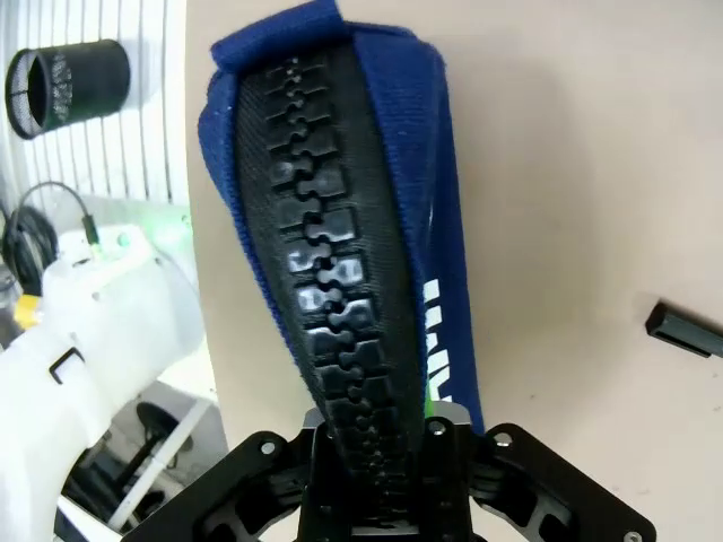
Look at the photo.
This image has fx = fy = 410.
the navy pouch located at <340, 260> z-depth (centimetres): 6.2
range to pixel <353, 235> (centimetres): 6.1
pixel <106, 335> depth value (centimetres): 30.3
